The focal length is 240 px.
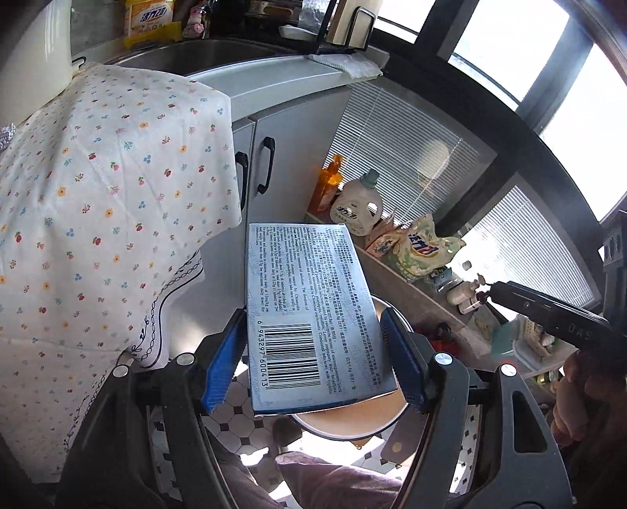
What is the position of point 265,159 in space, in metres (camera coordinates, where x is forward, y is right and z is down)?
(0.377, -0.080, -0.152)

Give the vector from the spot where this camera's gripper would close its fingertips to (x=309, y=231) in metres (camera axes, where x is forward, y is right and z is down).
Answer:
(0.004, -0.002, -0.046)

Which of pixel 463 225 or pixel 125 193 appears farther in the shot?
pixel 463 225

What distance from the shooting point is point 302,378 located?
0.085 meters

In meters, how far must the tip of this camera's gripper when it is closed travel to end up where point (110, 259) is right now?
0.183

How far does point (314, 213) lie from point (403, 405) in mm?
691

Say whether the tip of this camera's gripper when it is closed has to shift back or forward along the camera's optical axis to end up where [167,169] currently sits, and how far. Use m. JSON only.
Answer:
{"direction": "forward", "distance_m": 0.047}

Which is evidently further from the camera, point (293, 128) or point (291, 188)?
point (291, 188)

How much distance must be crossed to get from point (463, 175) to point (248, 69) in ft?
2.094

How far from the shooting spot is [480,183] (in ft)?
1.861

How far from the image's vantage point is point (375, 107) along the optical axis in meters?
0.609

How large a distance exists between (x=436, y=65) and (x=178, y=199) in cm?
64.3

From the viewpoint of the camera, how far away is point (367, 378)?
0.090 m

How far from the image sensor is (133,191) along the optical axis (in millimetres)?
154

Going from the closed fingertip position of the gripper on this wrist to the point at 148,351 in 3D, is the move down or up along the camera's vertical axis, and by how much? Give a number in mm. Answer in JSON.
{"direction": "down", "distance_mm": 102}

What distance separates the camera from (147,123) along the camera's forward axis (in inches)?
5.74

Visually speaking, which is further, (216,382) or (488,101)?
(488,101)

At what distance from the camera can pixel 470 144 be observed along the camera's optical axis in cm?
51.9

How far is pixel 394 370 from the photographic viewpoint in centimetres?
8.9

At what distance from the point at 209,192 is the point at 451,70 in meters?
0.624

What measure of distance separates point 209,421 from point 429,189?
3.817 ft

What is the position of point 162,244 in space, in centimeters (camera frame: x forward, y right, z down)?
(21.8, -15.9, -0.6)

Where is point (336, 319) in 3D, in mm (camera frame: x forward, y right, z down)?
(102, 10, 30)

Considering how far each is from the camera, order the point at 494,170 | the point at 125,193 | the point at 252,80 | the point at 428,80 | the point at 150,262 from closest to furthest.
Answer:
the point at 125,193 → the point at 150,262 → the point at 252,80 → the point at 428,80 → the point at 494,170

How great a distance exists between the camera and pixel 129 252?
17.6 centimetres

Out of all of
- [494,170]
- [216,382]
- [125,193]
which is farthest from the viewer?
[494,170]

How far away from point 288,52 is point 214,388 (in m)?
0.533
